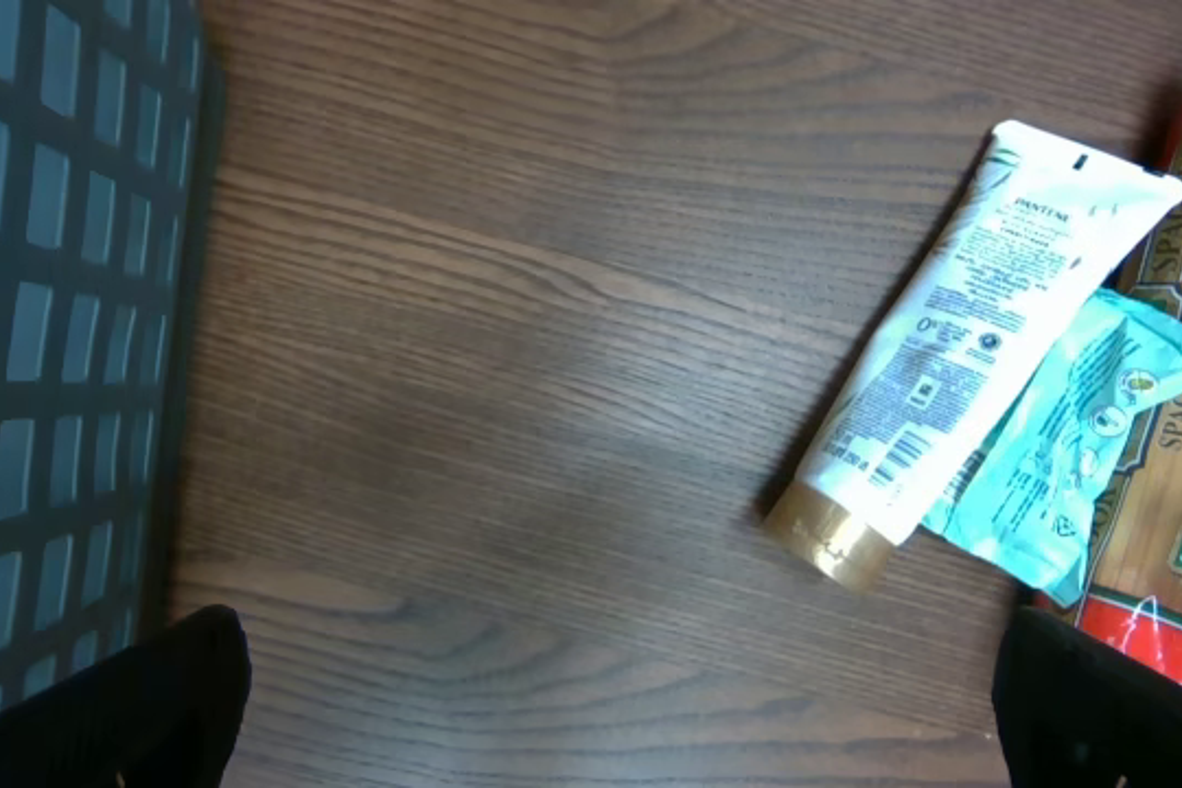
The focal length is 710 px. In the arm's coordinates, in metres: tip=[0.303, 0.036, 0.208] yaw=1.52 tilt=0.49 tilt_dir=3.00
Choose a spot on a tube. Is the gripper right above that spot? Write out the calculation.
Tube: pixel (1060, 209)
Spot straight below the gripper: (581, 488)
Offset right in the picture ≈ 0.192 m
Offset up in the picture ≈ 0.118 m
Picture right, in the arm's axes = (cos(yaw), sin(yaw)) = (cos(1.52), sin(1.52)) = (0.051, 0.999)
Picture up, in the arm's axes = (-sin(yaw), cos(yaw)) = (-0.999, 0.051)
Move = offset right * picture right + offset up * picture up = 0.192 * (0.051, 0.999) + 0.118 * (-0.999, 0.051) = (-0.108, 0.198) m
Target = tip + move = (0.303, 0.036) + (-0.108, 0.198) = (0.195, 0.234) m
Length of the move = sqrt((-0.108)^2 + 0.198^2) = 0.226 m
Lined up (within 0.02 m)? 0.226 >= 0.02, so no
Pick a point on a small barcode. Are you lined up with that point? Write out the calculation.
Small barcode: pixel (909, 447)
Spot straight below the gripper: (581, 488)
Offset right in the picture ≈ 0.124 m
Offset up in the picture ≈ 0.021 m
Picture right, in the arm's axes = (cos(yaw), sin(yaw)) = (cos(1.52), sin(1.52)) = (0.051, 0.999)
Picture up, in the arm's axes = (-sin(yaw), cos(yaw)) = (-0.999, 0.051)
Move = offset right * picture right + offset up * picture up = 0.124 * (0.051, 0.999) + 0.021 * (-0.999, 0.051) = (-0.015, 0.125) m
Target = tip + move = (0.303, 0.036) + (-0.015, 0.125) = (0.288, 0.161) m
Length of the move = sqrt((-0.015)^2 + 0.125^2) = 0.126 m
Lined up (within 0.02 m)? 0.126 >= 0.02, so no
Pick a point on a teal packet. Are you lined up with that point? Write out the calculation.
Teal packet: pixel (1128, 357)
Spot straight below the gripper: (581, 488)
Offset right in the picture ≈ 0.213 m
Offset up in the picture ≈ 0.057 m
Picture right, in the arm's axes = (cos(yaw), sin(yaw)) = (cos(1.52), sin(1.52)) = (0.051, 0.999)
Picture up, in the arm's axes = (-sin(yaw), cos(yaw)) = (-0.999, 0.051)
Move = offset right * picture right + offset up * picture up = 0.213 * (0.051, 0.999) + 0.057 * (-0.999, 0.051) = (-0.046, 0.216) m
Target = tip + move = (0.303, 0.036) + (-0.046, 0.216) = (0.257, 0.252) m
Length of the move = sqrt((-0.046)^2 + 0.216^2) = 0.221 m
Lined up (within 0.02 m)? 0.221 >= 0.02, so no
